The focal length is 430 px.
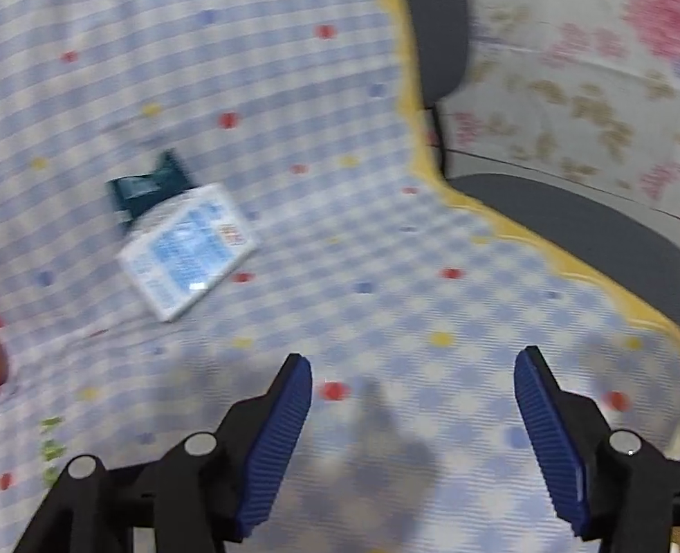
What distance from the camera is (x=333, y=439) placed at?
225mm

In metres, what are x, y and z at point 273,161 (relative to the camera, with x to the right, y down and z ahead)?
(-0.068, -0.113, 0.412)

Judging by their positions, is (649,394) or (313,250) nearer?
(649,394)

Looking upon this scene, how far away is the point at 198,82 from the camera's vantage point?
33.9cm

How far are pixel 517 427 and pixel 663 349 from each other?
0.14 meters

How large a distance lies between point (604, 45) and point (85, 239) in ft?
2.10

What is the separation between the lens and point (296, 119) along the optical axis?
0.40 meters

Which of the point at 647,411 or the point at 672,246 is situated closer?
the point at 647,411

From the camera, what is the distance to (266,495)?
0.08 meters

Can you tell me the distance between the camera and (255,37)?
13.69 inches

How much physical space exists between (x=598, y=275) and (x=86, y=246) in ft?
1.47

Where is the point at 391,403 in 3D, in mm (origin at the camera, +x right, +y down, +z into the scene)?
(29, 76, 246)

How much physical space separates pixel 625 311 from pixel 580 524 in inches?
11.11

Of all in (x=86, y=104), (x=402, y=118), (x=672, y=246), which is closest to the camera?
(x=86, y=104)

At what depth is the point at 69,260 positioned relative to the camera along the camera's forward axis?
33.0 cm

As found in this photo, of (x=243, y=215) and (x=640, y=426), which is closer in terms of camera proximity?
(x=640, y=426)

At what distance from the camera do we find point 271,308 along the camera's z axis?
1.071 feet

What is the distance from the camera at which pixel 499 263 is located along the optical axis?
0.35 m

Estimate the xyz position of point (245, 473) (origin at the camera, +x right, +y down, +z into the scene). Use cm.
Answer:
(-2.0, 3.8, 7.5)

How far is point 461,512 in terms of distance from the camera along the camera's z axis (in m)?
0.18

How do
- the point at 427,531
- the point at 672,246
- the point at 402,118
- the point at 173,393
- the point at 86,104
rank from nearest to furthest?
the point at 427,531, the point at 173,393, the point at 86,104, the point at 672,246, the point at 402,118

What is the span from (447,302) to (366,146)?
21.4 cm

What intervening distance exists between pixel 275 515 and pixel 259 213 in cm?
30.2
